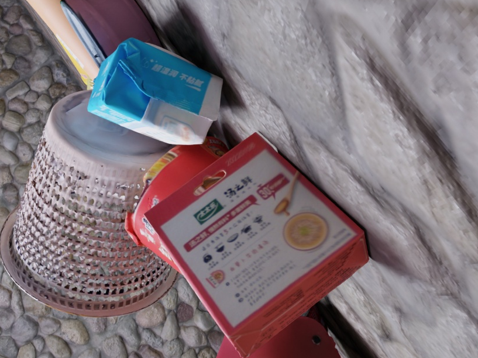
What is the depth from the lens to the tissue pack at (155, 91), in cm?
45.7
